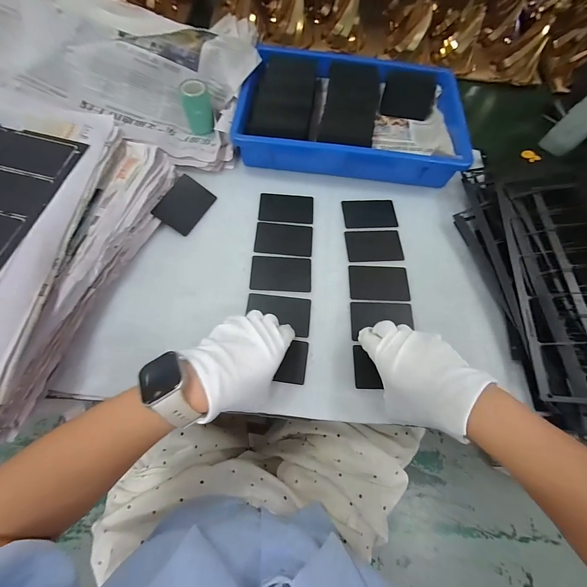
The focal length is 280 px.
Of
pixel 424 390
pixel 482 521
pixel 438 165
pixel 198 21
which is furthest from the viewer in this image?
pixel 482 521

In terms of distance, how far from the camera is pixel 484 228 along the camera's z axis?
0.41m

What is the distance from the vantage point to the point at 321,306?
0.38m

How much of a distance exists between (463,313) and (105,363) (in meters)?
0.47

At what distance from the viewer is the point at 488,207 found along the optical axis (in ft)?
1.35

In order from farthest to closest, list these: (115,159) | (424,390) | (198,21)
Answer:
(198,21) > (115,159) > (424,390)

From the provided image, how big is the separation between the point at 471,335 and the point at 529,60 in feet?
2.00

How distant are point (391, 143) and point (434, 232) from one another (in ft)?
0.64

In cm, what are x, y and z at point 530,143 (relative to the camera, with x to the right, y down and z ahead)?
(45.7, -28.9, 54.2)

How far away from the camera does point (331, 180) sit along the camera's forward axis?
0.47m

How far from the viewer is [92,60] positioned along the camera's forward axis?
42.7 centimetres

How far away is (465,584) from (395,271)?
1.10 m

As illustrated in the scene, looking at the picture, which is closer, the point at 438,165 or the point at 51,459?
the point at 51,459

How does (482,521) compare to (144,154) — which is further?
(482,521)

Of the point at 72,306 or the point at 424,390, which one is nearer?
the point at 424,390

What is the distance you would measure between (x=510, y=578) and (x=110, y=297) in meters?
1.35

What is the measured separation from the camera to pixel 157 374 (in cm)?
24.2

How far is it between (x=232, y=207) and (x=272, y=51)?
29.5 centimetres

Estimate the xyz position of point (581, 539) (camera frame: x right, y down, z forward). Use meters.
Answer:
(0.216, 0.184, 0.210)

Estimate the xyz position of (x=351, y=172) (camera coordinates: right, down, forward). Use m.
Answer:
(0.093, -0.194, 0.452)

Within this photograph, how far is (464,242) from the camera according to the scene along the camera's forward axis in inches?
16.18

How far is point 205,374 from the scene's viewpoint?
0.24 meters

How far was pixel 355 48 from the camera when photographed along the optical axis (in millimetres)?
584
